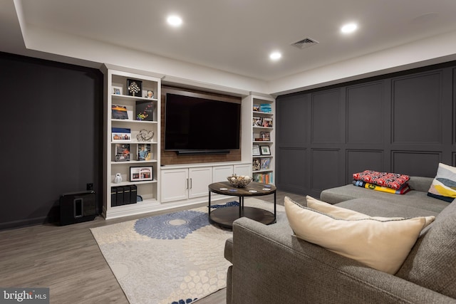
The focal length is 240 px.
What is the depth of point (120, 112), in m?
3.760
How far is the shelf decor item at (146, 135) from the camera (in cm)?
411.3
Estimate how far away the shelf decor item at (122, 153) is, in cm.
384.2
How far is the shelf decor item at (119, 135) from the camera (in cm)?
376.8
